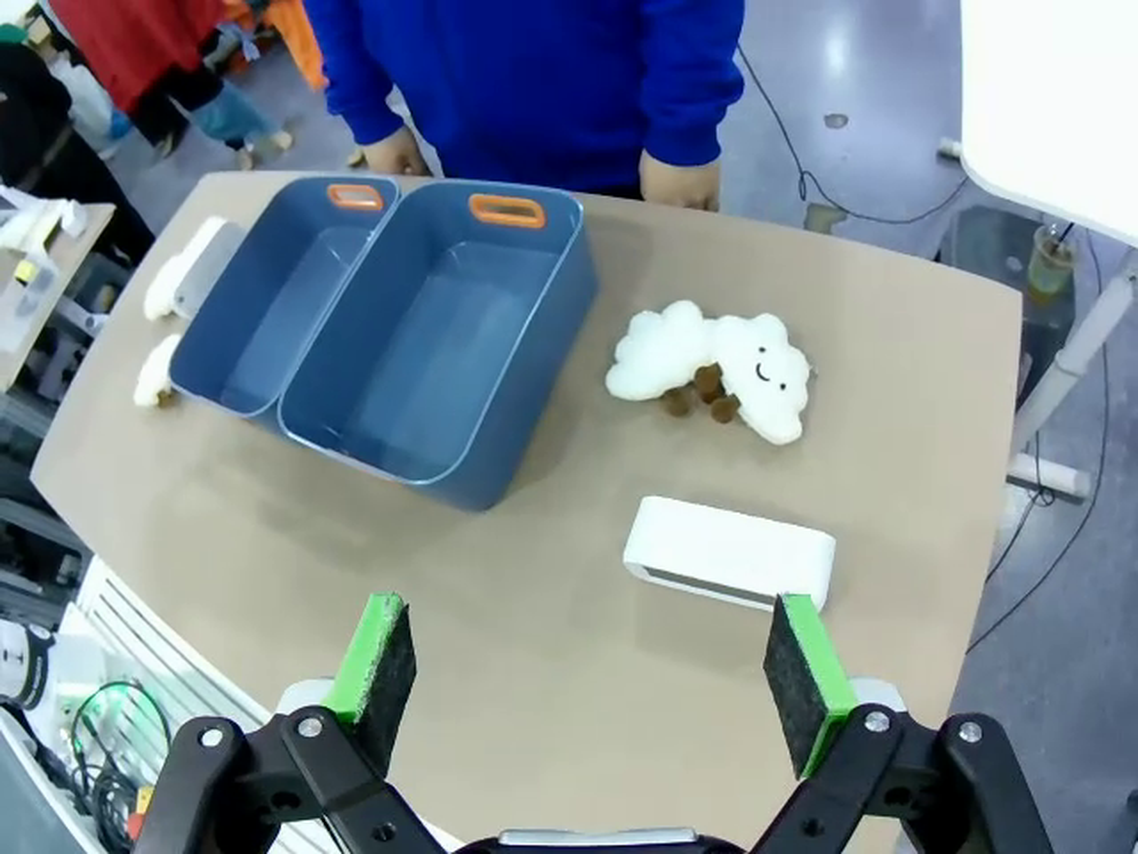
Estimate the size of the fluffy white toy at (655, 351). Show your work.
Real span ≈ 9.3 cm
Endpoints: (606, 374), (710, 327)
Span in the image = √((710 - 606)² + (374 - 327)²) = 114 px
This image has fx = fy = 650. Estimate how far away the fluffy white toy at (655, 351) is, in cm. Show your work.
Depth = focal length · real span / span in the image = 650 · 9.3 / 114 = 53.0 cm
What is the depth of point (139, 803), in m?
0.593
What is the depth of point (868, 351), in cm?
49.9
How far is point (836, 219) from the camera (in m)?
1.598
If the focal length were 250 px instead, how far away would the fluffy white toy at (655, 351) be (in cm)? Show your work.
Depth = focal length · real span / span in the image = 250 · 9.3 / 114 = 20.4 cm
